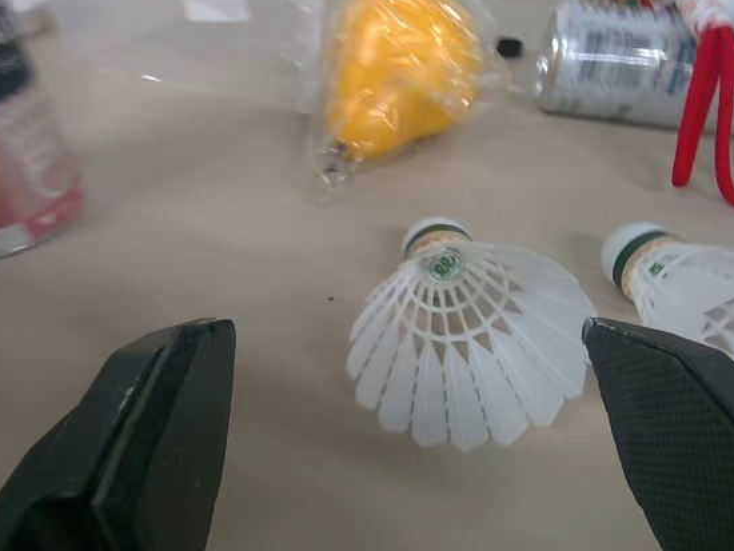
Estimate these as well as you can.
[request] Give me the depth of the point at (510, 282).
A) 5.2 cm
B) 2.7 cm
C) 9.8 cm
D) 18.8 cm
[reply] D
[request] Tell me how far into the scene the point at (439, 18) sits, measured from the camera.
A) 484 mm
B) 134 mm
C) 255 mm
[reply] C
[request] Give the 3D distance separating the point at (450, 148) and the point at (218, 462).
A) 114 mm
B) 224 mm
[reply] B
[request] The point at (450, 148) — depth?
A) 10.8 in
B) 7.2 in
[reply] A
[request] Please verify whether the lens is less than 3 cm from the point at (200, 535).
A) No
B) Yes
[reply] A
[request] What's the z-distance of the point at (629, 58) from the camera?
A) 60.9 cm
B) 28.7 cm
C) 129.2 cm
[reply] B
